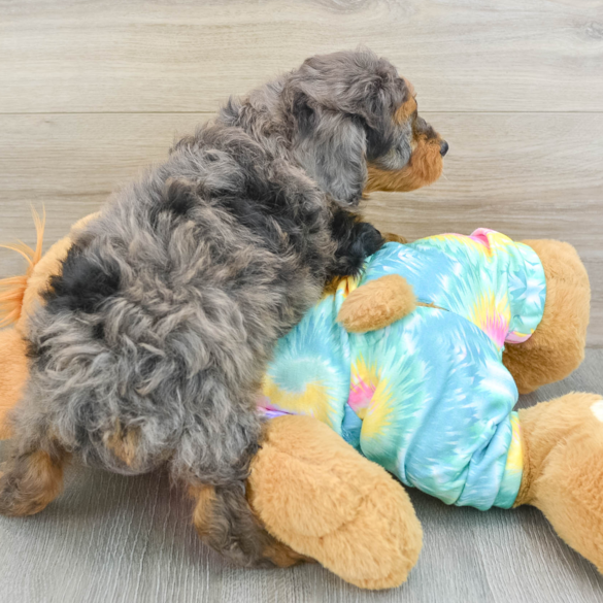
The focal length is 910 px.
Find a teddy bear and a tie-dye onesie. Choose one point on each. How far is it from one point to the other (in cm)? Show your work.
Teddy bear: pixel (421, 413), depth ≈ 57.2 cm
Tie-dye onesie: pixel (425, 367), depth ≈ 57.4 cm
Difference across the image ≈ 2.9 cm
Depth difference = 57.4 - 57.2 = 0.2 cm
Total distance = √(difference across the image² + depth difference²) = √(2.9² + 0.2²) = 2.9 cm
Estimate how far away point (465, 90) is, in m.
0.750
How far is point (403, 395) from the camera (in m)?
0.577
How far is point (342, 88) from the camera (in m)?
0.587
